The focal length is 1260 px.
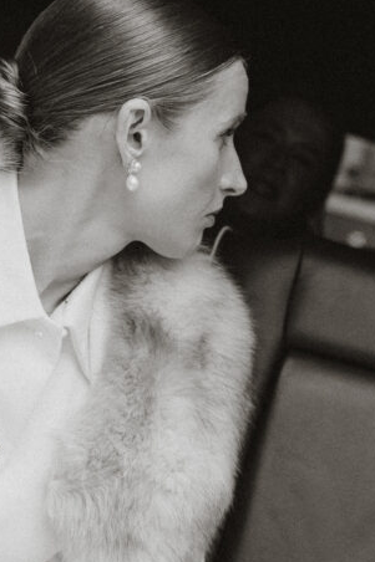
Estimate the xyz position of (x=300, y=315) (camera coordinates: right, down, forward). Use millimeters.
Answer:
(167, 51, 1863)

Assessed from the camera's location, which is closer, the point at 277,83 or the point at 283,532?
the point at 283,532

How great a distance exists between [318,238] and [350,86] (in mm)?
377

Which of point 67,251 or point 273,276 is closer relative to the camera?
point 67,251

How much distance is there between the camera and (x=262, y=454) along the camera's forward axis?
182cm

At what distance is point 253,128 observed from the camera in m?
2.08

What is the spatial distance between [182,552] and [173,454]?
0.38 feet

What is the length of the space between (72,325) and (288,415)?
0.44m

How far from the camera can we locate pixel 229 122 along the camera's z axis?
154 cm

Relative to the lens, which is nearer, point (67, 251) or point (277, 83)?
point (67, 251)

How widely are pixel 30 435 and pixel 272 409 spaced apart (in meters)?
0.47

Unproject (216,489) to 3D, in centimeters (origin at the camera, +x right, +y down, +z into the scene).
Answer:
(3, 25, 151)

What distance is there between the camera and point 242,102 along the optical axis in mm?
1568

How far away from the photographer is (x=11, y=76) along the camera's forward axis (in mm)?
1583

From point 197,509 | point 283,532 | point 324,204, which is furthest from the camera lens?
point 324,204

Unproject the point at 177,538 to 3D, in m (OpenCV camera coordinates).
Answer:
(-0.01, 0.30, 1.47)

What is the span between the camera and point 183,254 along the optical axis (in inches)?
62.5

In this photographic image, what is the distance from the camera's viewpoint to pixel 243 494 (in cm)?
182

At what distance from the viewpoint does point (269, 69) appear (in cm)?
220

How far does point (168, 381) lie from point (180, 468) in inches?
4.3

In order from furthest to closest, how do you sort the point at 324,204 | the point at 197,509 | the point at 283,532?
the point at 324,204 > the point at 283,532 > the point at 197,509

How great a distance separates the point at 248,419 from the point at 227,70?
1.44ft

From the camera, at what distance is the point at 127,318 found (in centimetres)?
156
